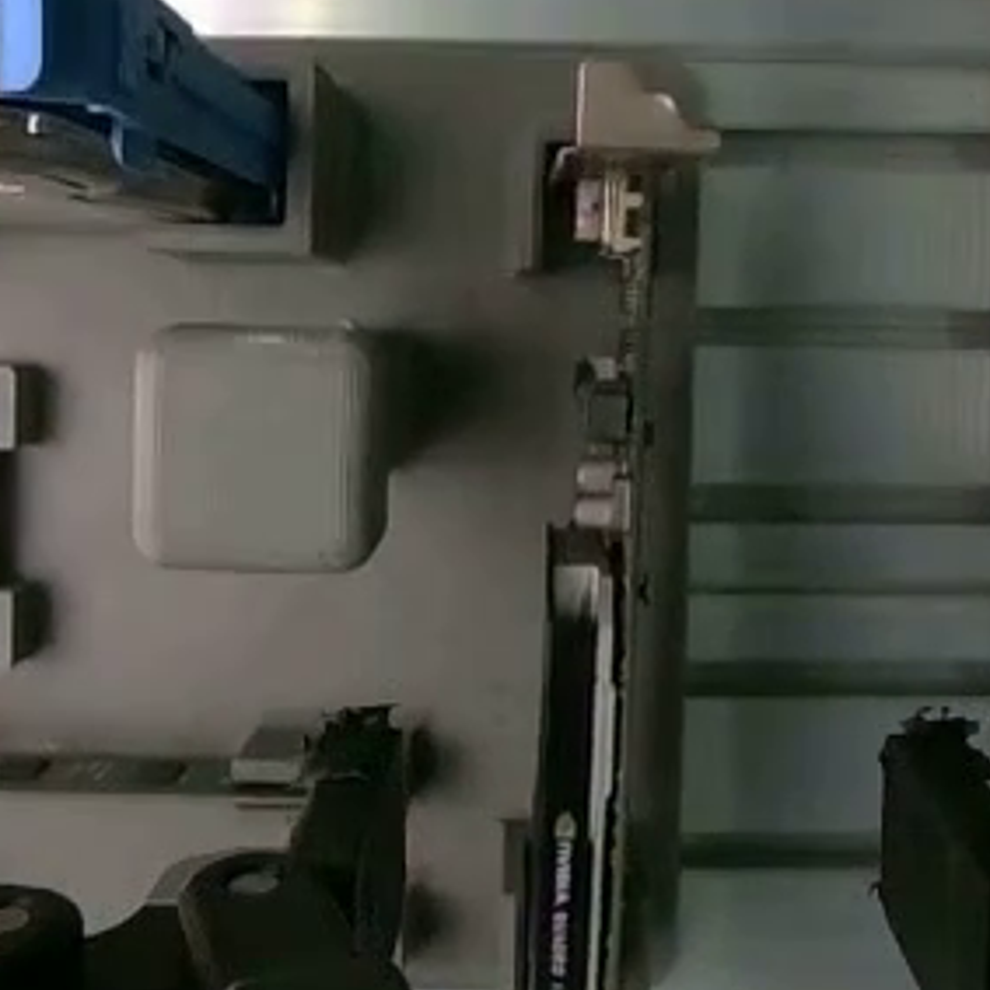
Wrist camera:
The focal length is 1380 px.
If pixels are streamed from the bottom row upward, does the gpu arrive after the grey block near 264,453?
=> no
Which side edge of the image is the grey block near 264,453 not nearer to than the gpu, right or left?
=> right
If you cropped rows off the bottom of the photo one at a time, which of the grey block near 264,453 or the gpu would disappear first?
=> the gpu
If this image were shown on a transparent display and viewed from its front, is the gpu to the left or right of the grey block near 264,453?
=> right
